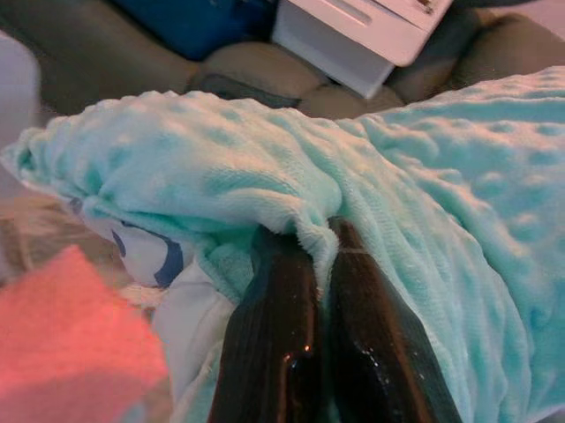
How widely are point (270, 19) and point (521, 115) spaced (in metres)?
0.895

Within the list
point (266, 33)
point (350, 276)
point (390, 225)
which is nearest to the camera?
point (350, 276)

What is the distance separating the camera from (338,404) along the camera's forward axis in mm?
64

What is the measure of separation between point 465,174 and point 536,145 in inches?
1.31

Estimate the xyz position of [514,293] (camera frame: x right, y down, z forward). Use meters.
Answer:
(0.082, 0.030, 0.130)

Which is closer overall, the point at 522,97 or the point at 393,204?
the point at 393,204

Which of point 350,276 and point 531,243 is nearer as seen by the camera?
point 350,276

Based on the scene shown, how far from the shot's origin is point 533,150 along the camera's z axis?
0.150m

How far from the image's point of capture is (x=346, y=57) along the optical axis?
89.9 cm

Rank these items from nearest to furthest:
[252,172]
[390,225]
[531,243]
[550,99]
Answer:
1. [252,172]
2. [390,225]
3. [531,243]
4. [550,99]

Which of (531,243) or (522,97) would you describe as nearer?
(531,243)

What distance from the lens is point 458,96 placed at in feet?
0.647

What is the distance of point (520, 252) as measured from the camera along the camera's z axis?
13.3cm

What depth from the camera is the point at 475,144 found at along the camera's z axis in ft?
0.500

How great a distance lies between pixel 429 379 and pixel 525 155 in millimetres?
129

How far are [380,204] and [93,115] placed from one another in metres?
0.103

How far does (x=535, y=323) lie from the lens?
133 mm

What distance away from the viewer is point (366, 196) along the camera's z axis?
0.371 feet

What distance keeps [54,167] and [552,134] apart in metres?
0.200

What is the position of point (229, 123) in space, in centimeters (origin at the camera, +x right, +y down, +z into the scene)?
(-1.8, -2.7, 11.1)

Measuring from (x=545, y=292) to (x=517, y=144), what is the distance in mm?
62

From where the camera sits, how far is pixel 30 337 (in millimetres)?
432

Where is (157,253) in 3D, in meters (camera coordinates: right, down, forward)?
(-0.043, 0.014, 0.121)
